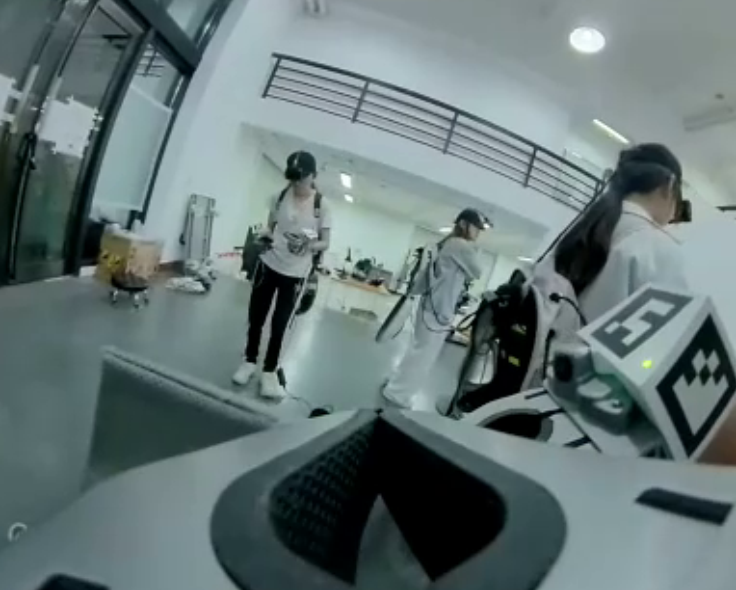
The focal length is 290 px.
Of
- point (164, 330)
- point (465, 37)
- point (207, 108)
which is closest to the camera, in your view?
point (164, 330)

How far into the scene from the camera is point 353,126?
421.4cm

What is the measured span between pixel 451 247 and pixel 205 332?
2.212 meters

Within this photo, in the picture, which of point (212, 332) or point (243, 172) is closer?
point (212, 332)

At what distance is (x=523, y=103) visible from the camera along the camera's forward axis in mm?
4376

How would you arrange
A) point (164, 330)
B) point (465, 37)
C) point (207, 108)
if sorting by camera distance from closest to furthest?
point (164, 330), point (207, 108), point (465, 37)

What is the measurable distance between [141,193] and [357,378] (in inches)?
131.09

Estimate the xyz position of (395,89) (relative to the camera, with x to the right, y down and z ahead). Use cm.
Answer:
(45.6, -345.6, 421.2)

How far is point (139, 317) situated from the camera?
2155 millimetres

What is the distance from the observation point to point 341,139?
424.3cm

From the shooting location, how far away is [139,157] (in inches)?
103.55

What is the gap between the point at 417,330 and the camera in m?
2.220

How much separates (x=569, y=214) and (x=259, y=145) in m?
6.095

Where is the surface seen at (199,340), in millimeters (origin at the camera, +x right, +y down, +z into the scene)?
(-1414, 393, 2257)

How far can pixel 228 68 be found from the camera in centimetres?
304.8

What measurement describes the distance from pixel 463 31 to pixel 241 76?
383.0cm

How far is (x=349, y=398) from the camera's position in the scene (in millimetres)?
2228

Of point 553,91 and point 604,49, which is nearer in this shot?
point 604,49

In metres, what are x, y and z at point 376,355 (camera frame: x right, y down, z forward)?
(0.099, 0.708, 3.348)

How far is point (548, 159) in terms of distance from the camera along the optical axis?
4605 mm

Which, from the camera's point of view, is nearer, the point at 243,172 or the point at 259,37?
the point at 259,37

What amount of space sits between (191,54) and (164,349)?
3.399 m

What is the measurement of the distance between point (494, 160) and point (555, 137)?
1.630 meters
